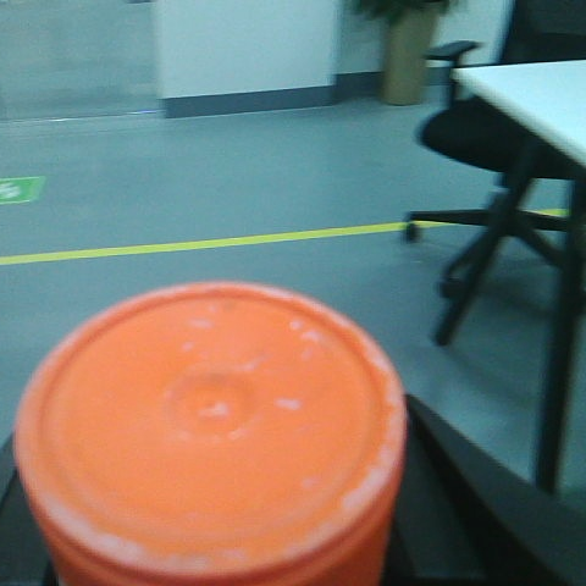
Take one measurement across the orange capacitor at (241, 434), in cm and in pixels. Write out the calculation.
True size: about 4.8 cm
Edges: (15, 434), (405, 434)
Size in the image = 405 - 15 = 390 px
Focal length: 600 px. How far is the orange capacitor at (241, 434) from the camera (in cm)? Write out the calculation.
Depth = focal length * true size / size in the image = 600 * 4.8 / 390 = 7.4 cm
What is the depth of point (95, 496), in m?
0.069
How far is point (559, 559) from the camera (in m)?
0.064
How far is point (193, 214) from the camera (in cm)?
239.1
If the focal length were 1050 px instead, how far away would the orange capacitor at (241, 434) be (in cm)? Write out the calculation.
Depth = focal length * true size / size in the image = 1050 * 4.8 / 390 = 12.9 cm
